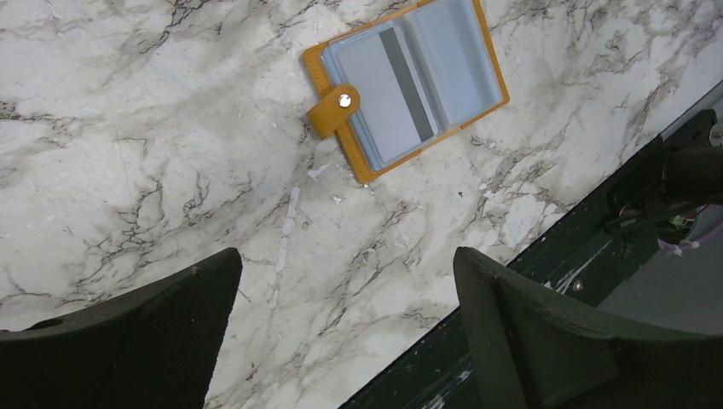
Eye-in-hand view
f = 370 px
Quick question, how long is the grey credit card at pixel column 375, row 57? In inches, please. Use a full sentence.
The longest measurement of the grey credit card at pixel column 375, row 57 is around 3.4 in.
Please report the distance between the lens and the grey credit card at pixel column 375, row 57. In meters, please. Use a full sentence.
The grey credit card at pixel column 375, row 57 appears at a camera distance of 0.263 m.
